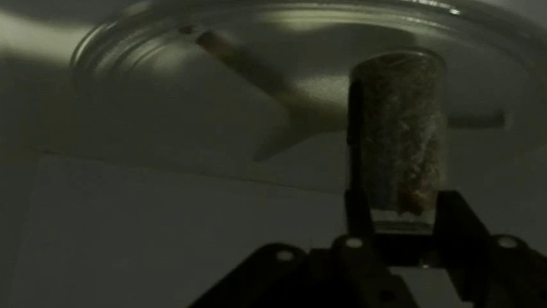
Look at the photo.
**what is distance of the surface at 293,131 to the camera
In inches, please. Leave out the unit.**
12.4

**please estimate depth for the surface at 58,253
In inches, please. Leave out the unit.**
15.2

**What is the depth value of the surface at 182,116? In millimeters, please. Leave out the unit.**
299

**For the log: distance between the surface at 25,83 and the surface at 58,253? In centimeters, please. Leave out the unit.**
17.5

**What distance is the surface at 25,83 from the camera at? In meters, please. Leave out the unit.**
0.262

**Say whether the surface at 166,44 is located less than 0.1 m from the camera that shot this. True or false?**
false

